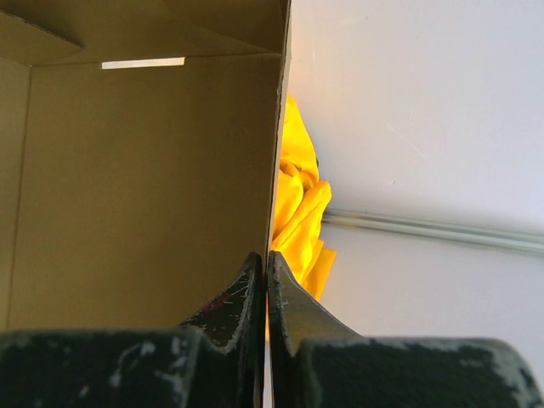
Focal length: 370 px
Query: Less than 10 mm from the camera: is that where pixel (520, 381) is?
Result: no
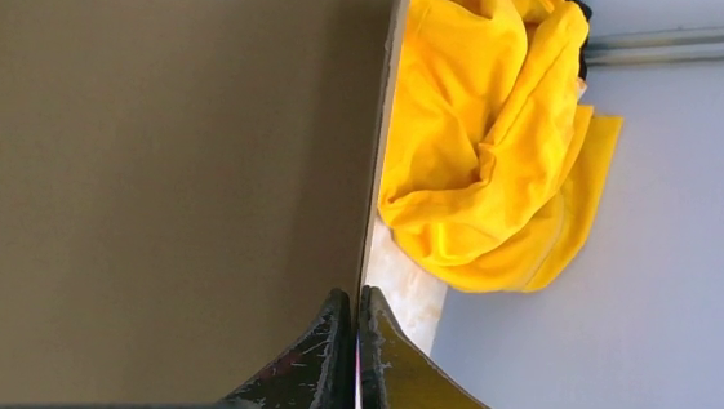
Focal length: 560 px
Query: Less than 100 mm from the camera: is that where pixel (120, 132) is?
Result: no
